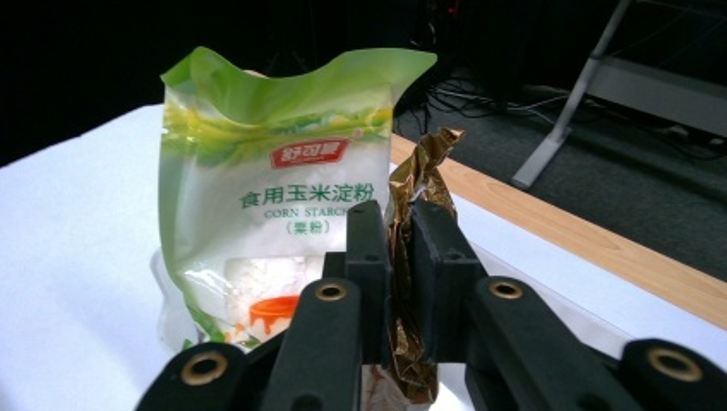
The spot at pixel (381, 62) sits 18cm from the camera.
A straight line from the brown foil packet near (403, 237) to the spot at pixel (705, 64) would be 186cm long.
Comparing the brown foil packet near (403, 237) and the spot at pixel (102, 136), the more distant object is the spot at pixel (102, 136).
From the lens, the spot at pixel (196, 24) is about 119cm away.
